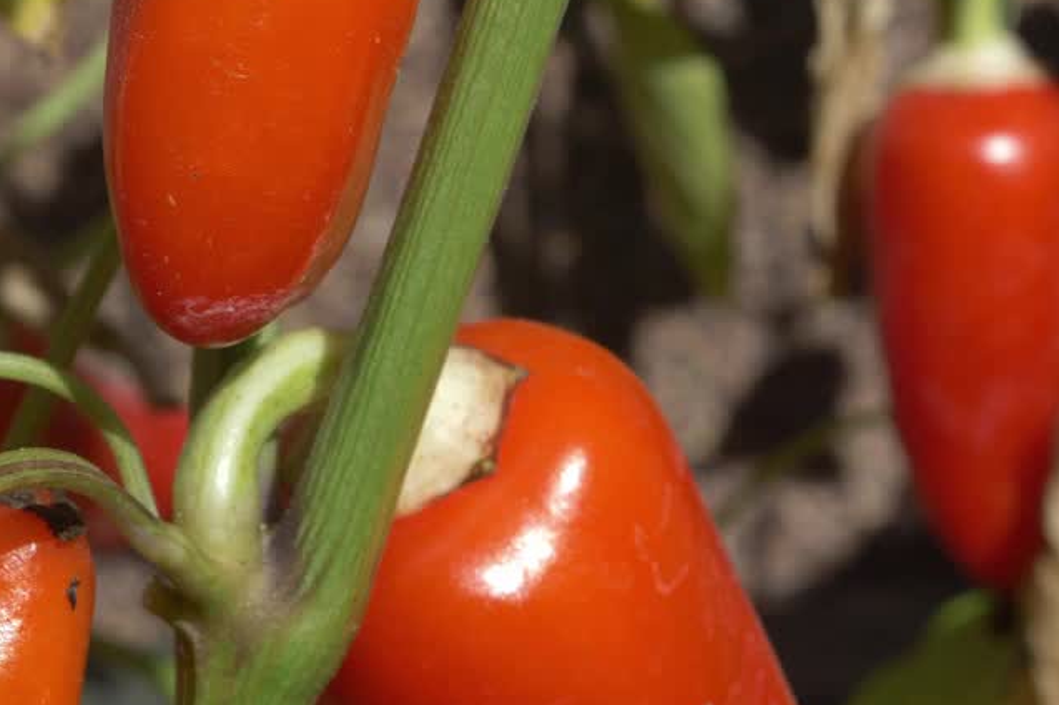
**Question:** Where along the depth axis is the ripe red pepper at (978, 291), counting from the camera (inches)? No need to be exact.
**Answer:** 13 in

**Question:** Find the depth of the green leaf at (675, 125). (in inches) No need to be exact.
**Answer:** 14 in

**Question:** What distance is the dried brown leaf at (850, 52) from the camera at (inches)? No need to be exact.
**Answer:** 14 in

